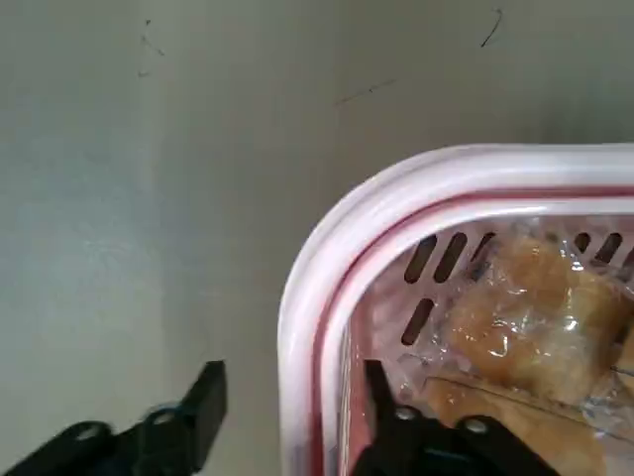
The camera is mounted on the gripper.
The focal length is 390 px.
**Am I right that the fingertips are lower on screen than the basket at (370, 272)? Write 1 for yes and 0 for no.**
1

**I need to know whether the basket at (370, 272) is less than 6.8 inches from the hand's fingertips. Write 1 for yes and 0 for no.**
1

